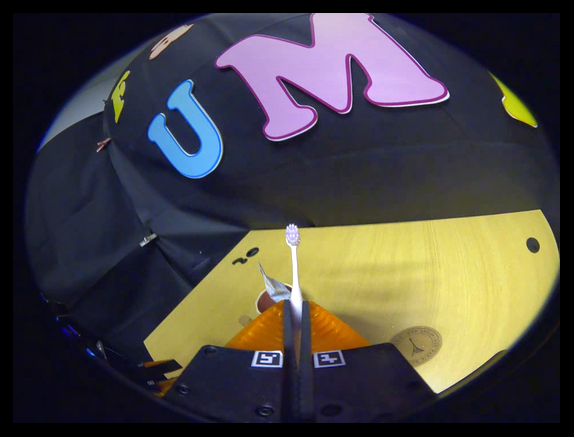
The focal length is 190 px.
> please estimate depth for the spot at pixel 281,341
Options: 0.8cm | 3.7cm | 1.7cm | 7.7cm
7.7cm
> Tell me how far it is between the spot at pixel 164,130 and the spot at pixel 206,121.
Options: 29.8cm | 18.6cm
18.6cm
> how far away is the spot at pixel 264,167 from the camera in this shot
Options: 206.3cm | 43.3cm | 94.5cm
43.3cm
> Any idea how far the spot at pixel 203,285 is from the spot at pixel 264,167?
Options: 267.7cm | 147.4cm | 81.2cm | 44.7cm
44.7cm
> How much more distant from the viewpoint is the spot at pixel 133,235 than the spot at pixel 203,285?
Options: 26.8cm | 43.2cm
26.8cm
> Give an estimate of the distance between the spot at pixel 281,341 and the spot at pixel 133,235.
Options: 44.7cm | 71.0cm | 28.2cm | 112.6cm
112.6cm
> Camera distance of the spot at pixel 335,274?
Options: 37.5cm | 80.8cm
37.5cm
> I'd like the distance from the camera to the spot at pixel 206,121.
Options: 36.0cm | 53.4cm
36.0cm
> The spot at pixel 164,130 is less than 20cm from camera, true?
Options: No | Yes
No
